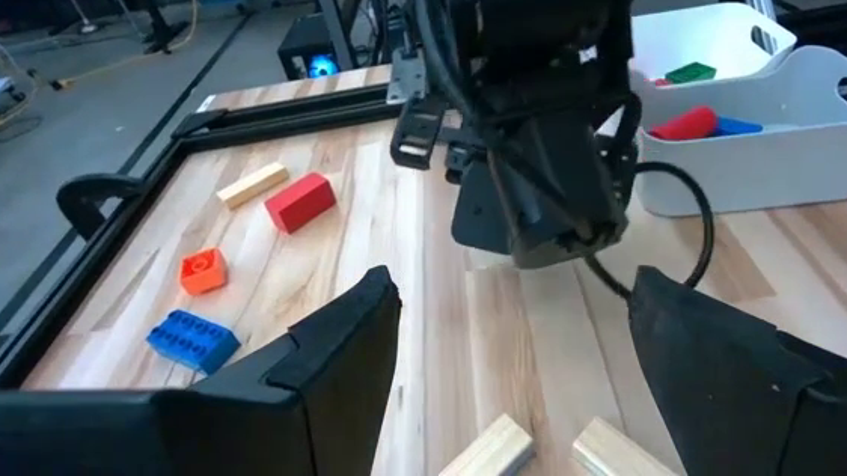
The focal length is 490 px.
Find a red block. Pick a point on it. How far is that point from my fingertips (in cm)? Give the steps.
Where the fingertips would meet: at (512, 294), depth ≈ 11.0 cm
Red block: at (306, 198), depth ≈ 48.7 cm
Ahead = object depth - fingertip depth = 48.7 - 11.0 = 37.7 cm
Right of the fingertips ≈ -17.1 cm
Down from the fingertips ≈ -3.0 cm
Straight-line distance = sqrt(ahead^2 + right^2 + down^2) = sqrt(37.7^2 + (-17.1)^2 + (-3.0)^2) = 41.5 cm
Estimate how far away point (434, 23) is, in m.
0.204
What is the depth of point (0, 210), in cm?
241.3
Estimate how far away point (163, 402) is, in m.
0.036
